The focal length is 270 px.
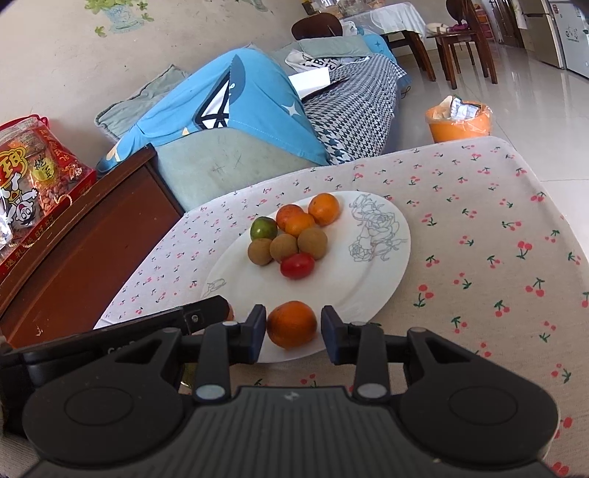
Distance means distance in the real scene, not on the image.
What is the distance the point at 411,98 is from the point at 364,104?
1331mm

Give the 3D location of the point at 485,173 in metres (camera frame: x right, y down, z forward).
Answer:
(0.204, -0.077, 0.227)

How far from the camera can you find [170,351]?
0.236ft

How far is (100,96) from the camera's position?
686mm

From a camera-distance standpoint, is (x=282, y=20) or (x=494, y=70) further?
(x=282, y=20)

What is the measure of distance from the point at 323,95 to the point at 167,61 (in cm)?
75.8

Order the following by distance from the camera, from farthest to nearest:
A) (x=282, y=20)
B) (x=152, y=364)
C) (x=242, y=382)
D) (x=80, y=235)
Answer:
1. (x=282, y=20)
2. (x=80, y=235)
3. (x=242, y=382)
4. (x=152, y=364)

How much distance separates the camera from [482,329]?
0.426 ft

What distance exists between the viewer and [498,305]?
0.439 ft

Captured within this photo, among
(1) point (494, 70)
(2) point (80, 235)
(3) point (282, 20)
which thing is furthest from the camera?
(3) point (282, 20)

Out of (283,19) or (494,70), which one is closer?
(494,70)

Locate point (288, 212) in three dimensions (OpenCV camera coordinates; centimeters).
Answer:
(-0.3, -3.6, 28.7)

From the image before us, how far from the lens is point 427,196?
24.8 cm

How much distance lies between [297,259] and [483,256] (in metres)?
0.150

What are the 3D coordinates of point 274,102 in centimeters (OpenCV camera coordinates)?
(-2.3, -20.9, 35.7)

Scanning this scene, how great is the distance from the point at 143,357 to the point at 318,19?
2.183m

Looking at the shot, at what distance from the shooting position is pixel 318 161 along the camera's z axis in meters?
0.412

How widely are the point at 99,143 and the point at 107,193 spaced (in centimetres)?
50.1

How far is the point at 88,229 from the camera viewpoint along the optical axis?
37.6 cm

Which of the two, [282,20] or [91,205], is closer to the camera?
[91,205]

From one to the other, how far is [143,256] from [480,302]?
0.516 metres

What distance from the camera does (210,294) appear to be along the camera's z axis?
10.48 inches

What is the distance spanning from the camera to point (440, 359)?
0.071 meters
